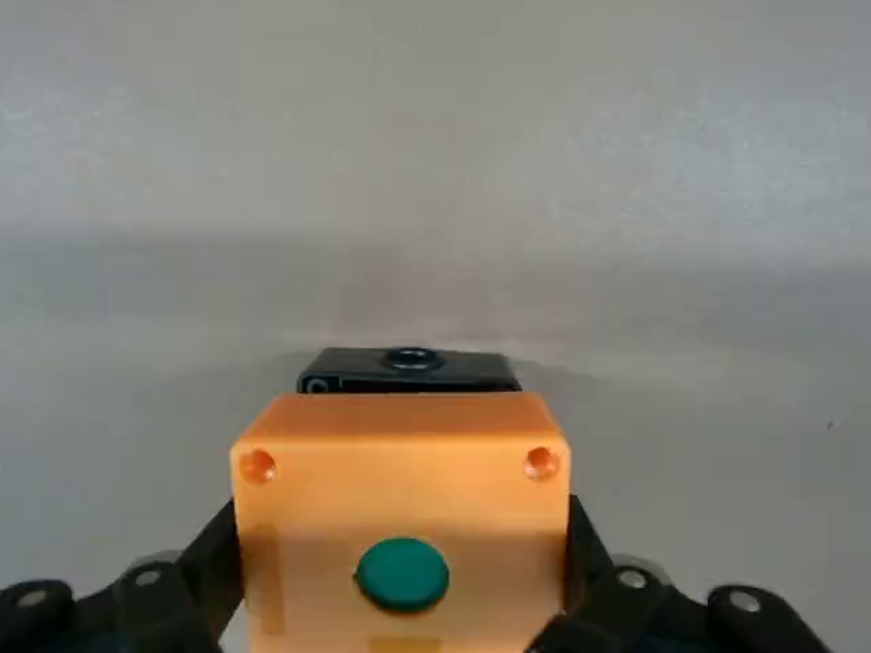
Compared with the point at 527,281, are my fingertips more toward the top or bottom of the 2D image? The fingertips are nearer the bottom of the 2D image than the point at 527,281.
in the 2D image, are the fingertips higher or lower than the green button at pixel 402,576 The fingertips are higher in the 2D image.
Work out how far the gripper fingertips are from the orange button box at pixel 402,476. Something like 4.4 centimeters.
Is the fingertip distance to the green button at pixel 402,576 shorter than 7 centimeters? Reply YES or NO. YES
